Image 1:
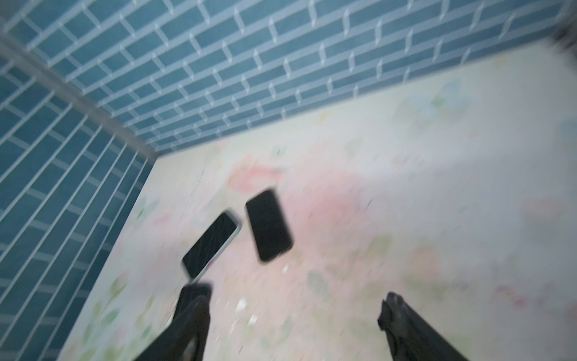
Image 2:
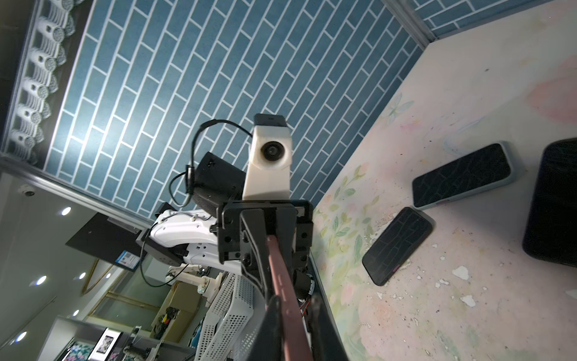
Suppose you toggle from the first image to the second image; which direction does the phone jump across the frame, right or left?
right

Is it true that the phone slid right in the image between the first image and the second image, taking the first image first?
yes

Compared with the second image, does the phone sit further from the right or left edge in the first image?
right

